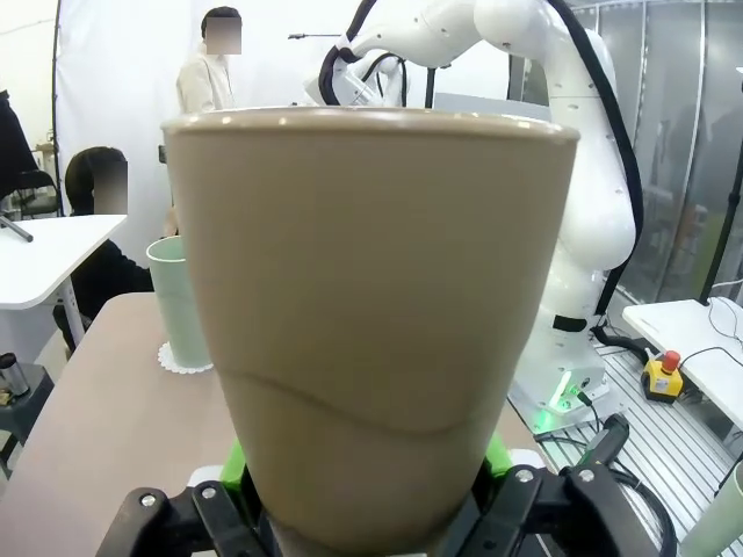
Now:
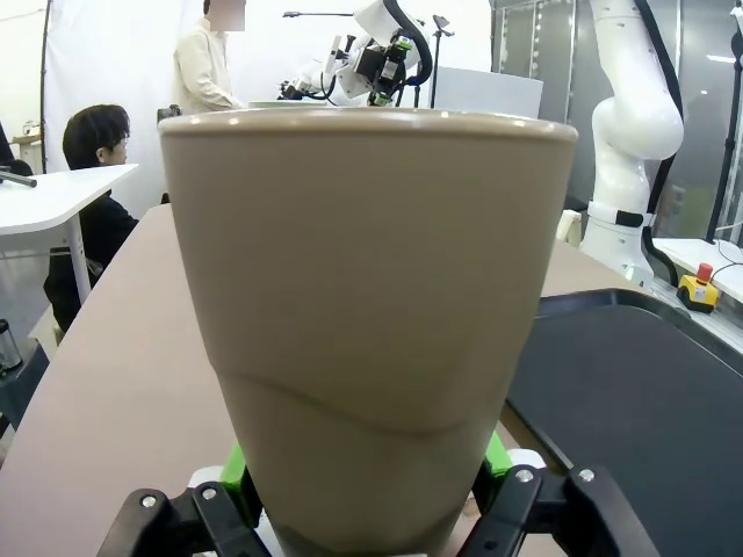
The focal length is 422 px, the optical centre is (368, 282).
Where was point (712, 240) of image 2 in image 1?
[706, 301]
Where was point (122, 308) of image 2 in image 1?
[54, 440]
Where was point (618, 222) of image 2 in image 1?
[555, 326]
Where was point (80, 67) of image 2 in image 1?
[90, 90]
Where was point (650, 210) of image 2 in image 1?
[599, 311]
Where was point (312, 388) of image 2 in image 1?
on the gripper
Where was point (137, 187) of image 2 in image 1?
[149, 205]
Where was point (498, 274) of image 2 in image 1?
on the gripper
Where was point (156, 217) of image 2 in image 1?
[104, 320]
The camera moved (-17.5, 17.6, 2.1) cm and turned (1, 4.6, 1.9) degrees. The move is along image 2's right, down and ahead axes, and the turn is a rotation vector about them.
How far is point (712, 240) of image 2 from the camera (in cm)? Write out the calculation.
In image 1: (706, 301)
Lens distortion: too large to triangulate
Estimated depth ≈ 103.2 cm
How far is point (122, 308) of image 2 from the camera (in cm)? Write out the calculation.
In image 1: (54, 440)
Lens distortion: too large to triangulate
Estimated depth ≈ 30.4 cm
